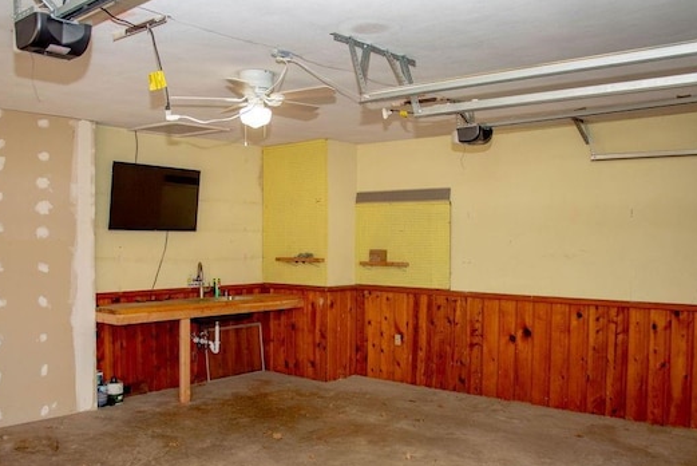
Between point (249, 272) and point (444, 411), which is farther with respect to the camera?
point (249, 272)

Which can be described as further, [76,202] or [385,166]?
[385,166]

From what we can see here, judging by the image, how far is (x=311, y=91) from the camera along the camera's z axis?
3.44m

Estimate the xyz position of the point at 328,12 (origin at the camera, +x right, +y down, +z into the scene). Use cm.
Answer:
(-9, -96, 275)

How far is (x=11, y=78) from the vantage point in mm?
3806

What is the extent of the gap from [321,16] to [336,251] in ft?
12.4

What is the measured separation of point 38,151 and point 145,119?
866 mm

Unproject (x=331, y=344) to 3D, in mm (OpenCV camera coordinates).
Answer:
(-178, 1133, 6272)

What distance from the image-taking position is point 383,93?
127 inches

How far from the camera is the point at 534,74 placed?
9.15ft

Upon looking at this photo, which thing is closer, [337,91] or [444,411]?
[337,91]

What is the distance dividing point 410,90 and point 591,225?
2708 mm

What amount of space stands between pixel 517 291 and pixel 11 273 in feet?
13.7

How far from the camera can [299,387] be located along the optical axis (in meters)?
5.95

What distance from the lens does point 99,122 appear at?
5.28m

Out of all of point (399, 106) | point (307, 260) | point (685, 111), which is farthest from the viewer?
point (307, 260)

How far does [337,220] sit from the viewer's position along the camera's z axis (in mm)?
6430

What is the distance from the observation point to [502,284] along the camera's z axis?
18.6ft

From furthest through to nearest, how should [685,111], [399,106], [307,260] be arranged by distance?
[307,260], [685,111], [399,106]

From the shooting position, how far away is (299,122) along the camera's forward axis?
209 inches

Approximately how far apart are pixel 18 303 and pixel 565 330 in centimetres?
443

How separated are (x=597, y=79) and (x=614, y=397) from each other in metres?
2.61

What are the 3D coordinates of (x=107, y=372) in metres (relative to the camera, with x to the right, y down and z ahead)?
(-2.13, 1.24, 5.41)
